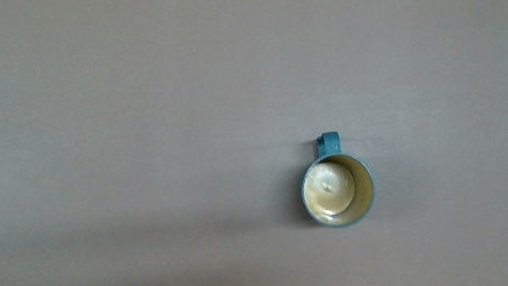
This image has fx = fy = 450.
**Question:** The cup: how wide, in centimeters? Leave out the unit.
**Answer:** 8.8

